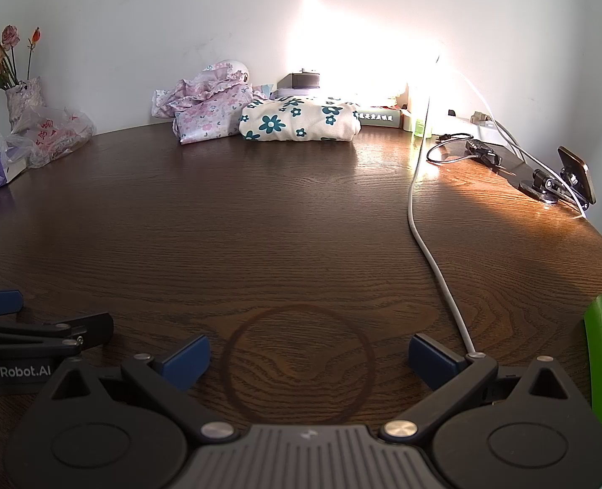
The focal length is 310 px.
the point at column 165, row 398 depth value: 0.063m
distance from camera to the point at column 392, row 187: 0.329m
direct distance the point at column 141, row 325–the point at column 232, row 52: 0.642m
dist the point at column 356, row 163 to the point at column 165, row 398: 0.370m
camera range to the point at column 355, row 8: 0.509m
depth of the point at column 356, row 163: 0.390m
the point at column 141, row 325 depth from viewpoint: 0.175m
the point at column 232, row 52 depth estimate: 0.598m
